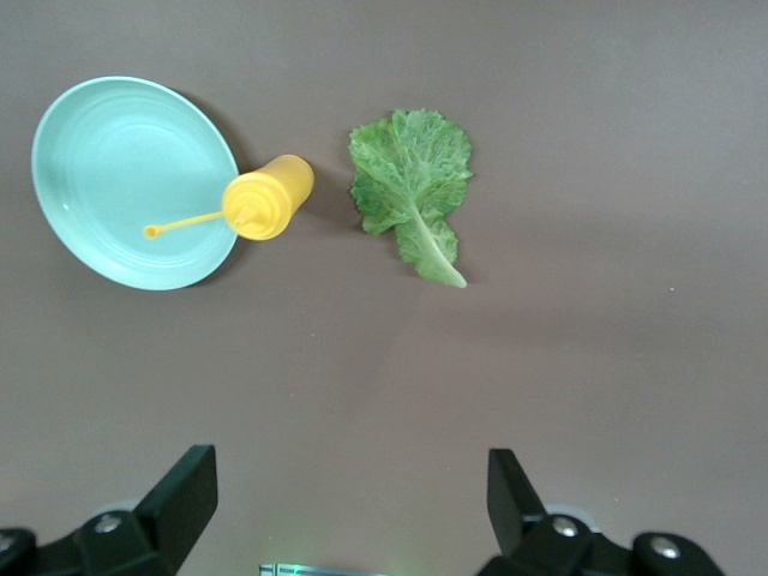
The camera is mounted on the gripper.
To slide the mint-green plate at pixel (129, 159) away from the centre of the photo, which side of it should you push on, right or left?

right

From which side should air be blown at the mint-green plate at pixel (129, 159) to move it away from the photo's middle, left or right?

right

